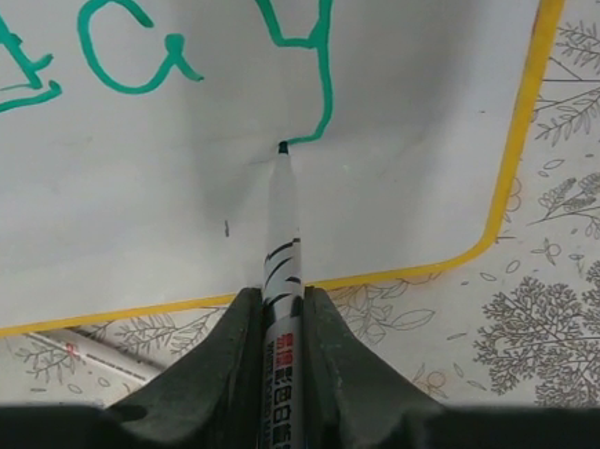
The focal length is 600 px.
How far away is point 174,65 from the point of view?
15.4 cm

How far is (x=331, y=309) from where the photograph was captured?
0.128m

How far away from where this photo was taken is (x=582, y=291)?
0.920ft

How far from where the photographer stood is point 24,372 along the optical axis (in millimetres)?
293

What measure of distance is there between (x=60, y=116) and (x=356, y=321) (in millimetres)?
171

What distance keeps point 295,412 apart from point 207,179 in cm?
10.1

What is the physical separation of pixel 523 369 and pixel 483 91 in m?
0.166

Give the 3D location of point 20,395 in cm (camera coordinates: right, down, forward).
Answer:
(-14.1, 8.7, 29.5)

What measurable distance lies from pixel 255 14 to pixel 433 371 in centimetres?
20.2

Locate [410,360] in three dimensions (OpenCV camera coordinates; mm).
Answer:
(53, 65, 287)

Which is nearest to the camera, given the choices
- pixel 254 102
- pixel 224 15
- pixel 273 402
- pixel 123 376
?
pixel 273 402

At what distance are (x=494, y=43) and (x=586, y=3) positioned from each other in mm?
135

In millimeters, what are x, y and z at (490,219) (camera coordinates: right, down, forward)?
(72, -2, 228)

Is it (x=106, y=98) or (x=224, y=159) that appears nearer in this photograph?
(x=106, y=98)

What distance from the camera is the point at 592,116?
0.268 meters

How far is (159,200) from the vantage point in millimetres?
200

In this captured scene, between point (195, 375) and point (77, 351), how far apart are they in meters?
0.223

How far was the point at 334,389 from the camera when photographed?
0.085 metres

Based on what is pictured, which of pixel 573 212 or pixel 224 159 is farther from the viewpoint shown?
pixel 573 212

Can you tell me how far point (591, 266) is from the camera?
10.96 inches

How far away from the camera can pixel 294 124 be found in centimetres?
17.6

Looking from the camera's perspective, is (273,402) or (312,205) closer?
(273,402)

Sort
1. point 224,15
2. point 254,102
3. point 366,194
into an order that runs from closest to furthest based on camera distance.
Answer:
1. point 224,15
2. point 254,102
3. point 366,194
